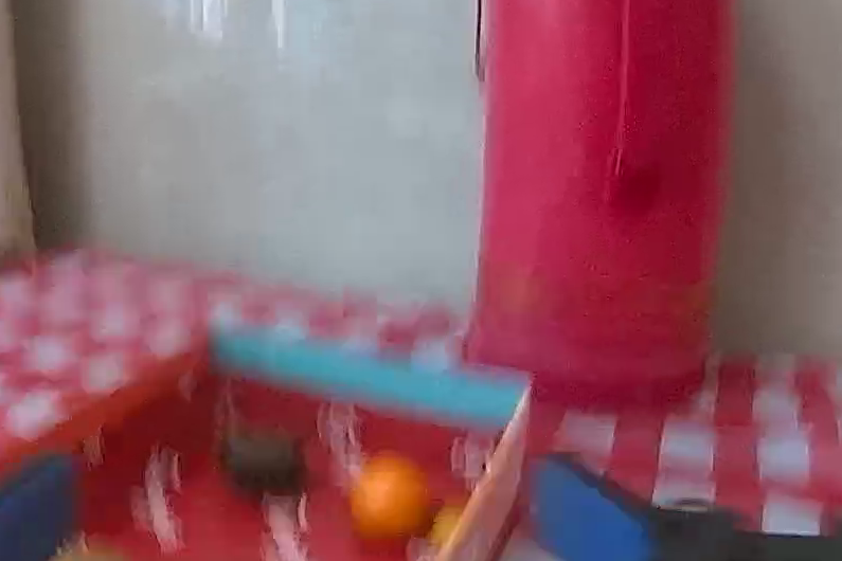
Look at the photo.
How much jaw opening does the small orange at (388, 494) require, in centimeters? Answer: I'd put it at 3.3 centimeters.
How far does the small orange at (388, 494) lie from the point of view of this shot, in centimeters? Answer: Roughly 30.3 centimeters.
